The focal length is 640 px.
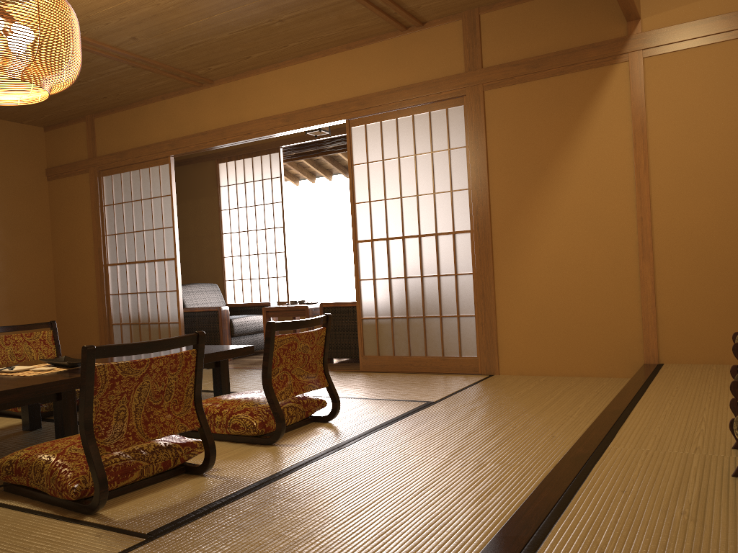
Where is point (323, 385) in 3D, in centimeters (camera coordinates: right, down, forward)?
(-22, 47, 312)

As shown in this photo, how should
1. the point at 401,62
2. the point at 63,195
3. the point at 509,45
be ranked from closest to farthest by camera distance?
the point at 509,45
the point at 401,62
the point at 63,195

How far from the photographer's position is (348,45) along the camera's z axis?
4.84 metres

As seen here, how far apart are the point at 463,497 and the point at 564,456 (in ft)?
1.18

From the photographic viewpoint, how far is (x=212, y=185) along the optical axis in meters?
7.83

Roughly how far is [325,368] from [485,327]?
1.59 m

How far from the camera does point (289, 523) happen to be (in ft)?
6.15

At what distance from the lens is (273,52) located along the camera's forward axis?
16.2ft

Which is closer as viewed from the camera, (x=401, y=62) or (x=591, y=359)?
(x=591, y=359)

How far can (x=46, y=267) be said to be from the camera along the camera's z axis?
6.69 metres

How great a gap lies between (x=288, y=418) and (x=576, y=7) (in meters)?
3.09

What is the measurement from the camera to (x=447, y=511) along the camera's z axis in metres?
1.90

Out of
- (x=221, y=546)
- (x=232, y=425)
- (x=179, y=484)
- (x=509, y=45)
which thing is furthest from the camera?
(x=509, y=45)

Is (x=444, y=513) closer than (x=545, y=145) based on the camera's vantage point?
Yes

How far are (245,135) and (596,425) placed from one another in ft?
12.9

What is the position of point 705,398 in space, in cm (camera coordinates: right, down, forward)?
(148, 48, 281)

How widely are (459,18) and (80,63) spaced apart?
2527mm

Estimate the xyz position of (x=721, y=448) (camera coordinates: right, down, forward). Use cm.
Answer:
(114, 51, 206)

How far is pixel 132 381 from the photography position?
7.05ft

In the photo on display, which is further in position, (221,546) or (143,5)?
(143,5)

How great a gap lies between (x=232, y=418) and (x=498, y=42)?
3.02 meters

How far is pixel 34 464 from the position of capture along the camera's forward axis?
220 centimetres

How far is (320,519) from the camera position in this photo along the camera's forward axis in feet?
6.22
